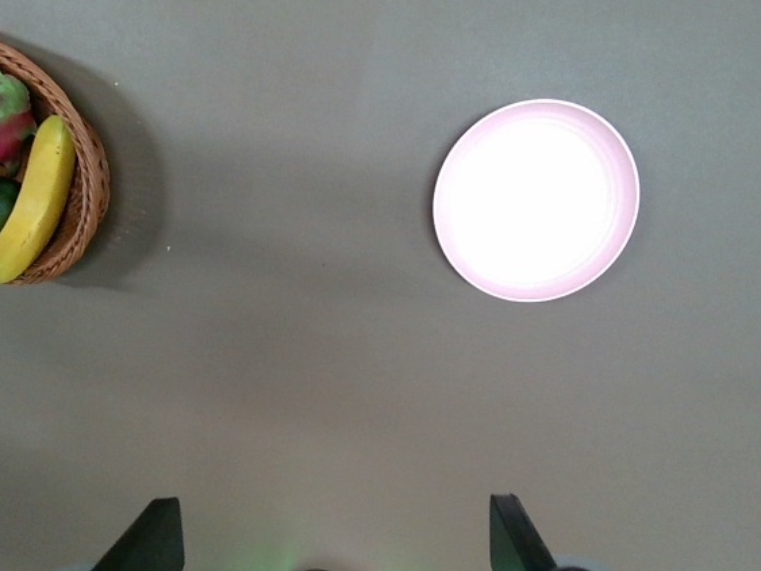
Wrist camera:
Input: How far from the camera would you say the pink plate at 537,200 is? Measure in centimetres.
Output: It's 51.9 cm away.
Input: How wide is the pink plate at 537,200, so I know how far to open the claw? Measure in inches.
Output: About 7.7 in.
